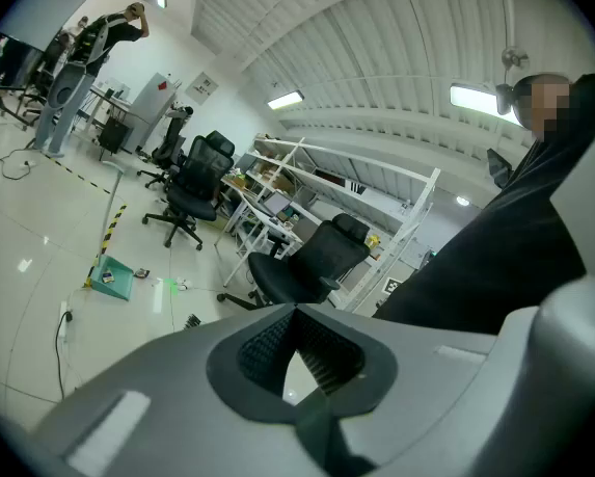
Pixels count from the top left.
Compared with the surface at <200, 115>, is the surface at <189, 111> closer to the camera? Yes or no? yes
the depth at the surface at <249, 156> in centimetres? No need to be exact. 255 centimeters
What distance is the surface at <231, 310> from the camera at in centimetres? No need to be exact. 119 centimeters
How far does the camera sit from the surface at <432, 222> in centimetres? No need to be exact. 217 centimeters
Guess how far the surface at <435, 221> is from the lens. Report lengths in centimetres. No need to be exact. 214 centimeters
